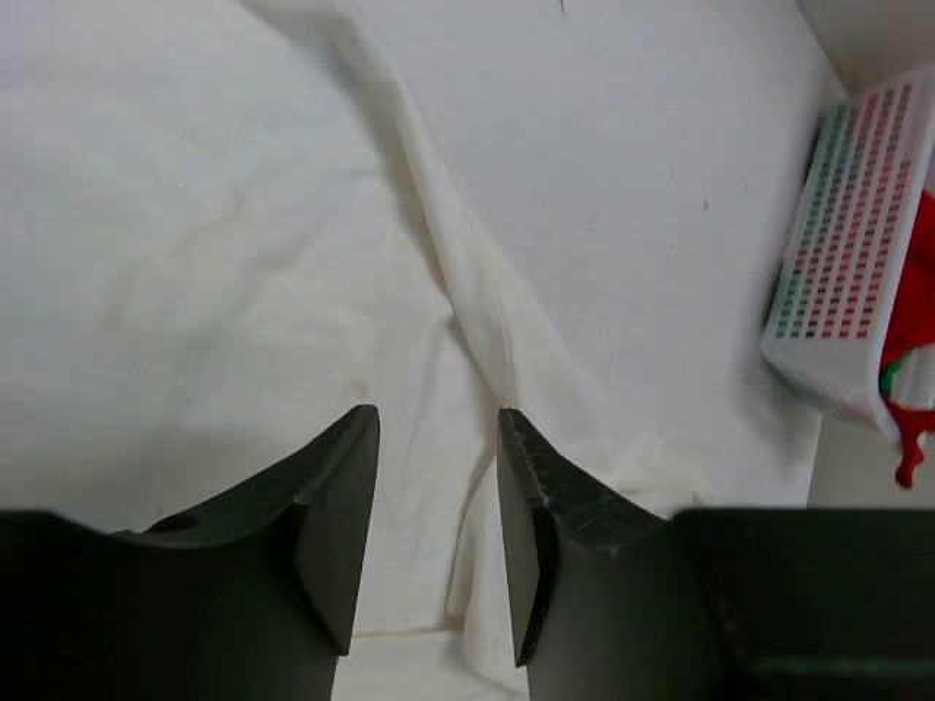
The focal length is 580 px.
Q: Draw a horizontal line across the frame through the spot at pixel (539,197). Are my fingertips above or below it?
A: The fingertips appear below the spot at pixel (539,197) in the frame.
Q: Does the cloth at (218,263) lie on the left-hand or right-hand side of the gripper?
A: The side of the gripper that the cloth at (218,263) is on is the left.
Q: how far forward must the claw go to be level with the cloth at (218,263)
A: In the pointing direction, the distance still to close between the jaws and the cloth at (218,263) is 7.6 centimetres.
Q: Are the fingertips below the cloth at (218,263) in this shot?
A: Yes.
